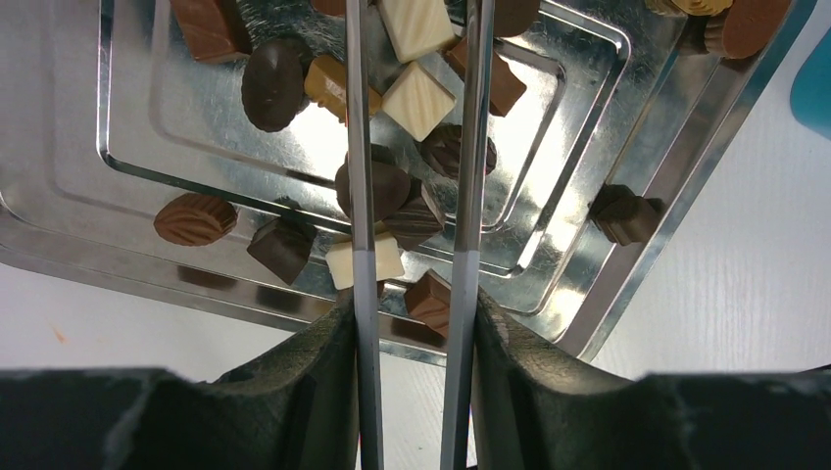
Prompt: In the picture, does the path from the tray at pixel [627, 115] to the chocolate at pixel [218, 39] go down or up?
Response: Up

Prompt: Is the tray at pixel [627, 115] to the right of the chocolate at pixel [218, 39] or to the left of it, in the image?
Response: Right

